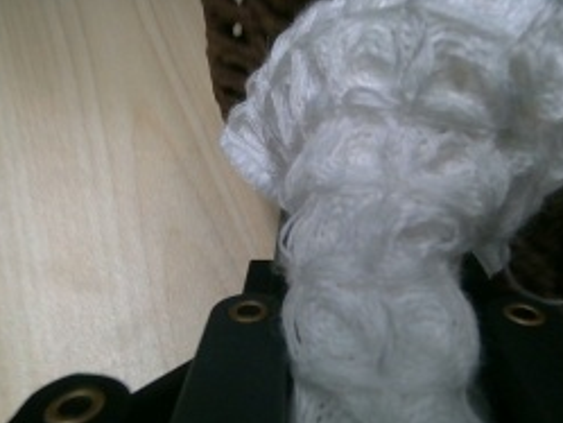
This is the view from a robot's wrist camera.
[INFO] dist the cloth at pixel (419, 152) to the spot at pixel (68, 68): 13.3 centimetres
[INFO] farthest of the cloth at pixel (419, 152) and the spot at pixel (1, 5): the spot at pixel (1, 5)
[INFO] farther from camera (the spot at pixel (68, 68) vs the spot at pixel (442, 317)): the spot at pixel (68, 68)
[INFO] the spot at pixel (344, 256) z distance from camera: 6.9 centimetres
